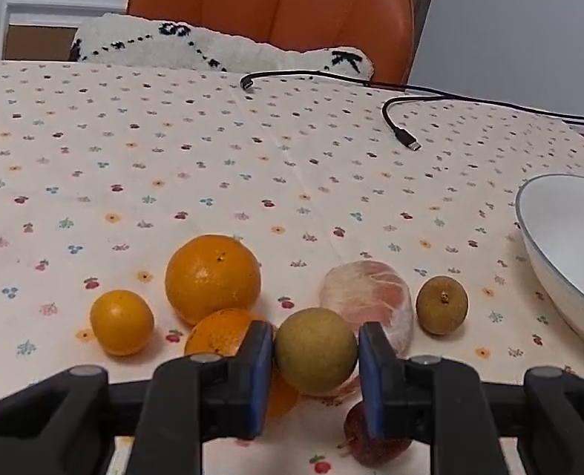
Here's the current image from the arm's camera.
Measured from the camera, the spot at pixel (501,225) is 0.36 metres away.
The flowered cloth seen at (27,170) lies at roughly 0.30 metres from the camera.
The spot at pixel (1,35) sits 1.38 metres from the camera.
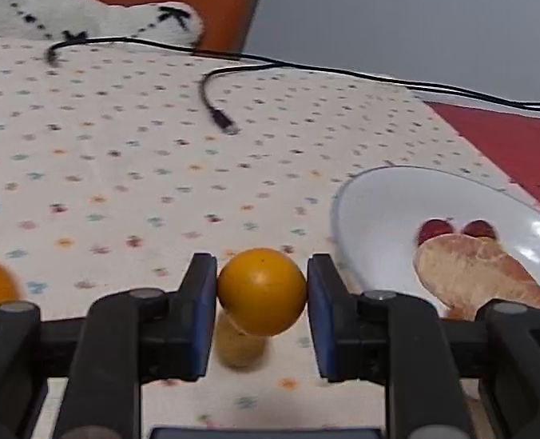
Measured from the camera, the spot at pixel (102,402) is 0.07 metres away.
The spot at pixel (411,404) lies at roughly 0.07 metres from the camera.
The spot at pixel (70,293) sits 0.25 metres from the camera.
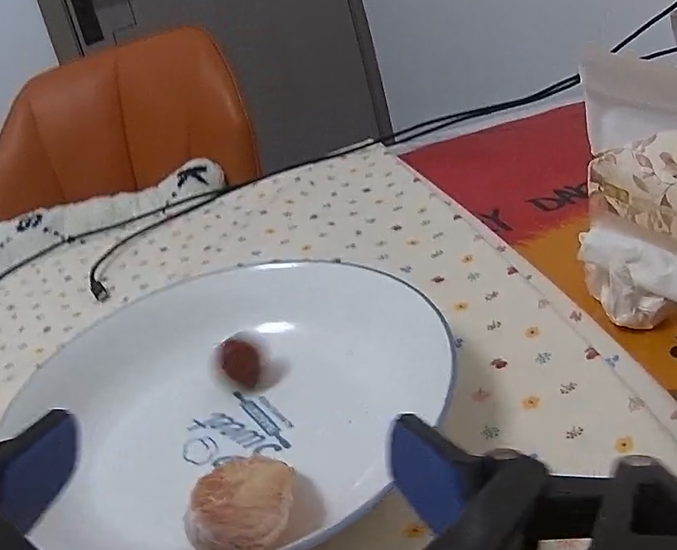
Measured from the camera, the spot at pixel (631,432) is 0.22 metres away.
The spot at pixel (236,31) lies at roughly 1.64 metres from the camera.
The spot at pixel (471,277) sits 0.35 metres from the camera.
